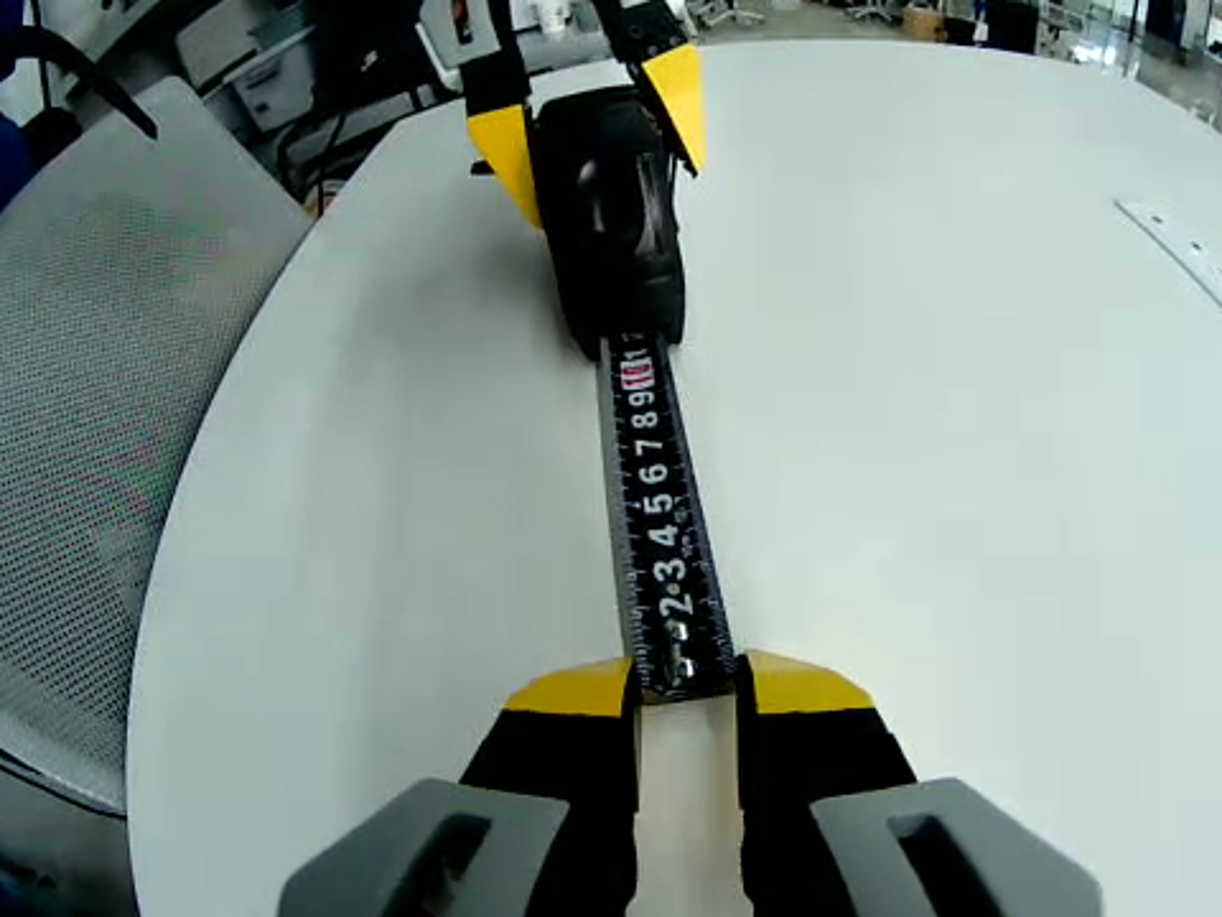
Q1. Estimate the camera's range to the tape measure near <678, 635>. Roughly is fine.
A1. 12 cm.

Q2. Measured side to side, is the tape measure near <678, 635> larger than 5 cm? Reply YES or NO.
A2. NO

